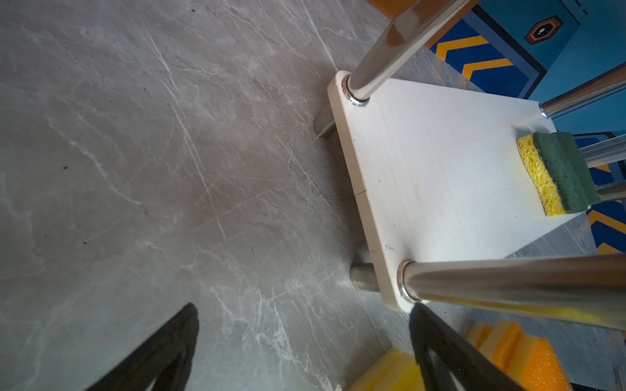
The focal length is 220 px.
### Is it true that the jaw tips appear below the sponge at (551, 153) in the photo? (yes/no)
Yes

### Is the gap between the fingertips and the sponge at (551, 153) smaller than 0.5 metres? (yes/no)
Yes

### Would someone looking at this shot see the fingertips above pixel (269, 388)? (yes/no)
Yes

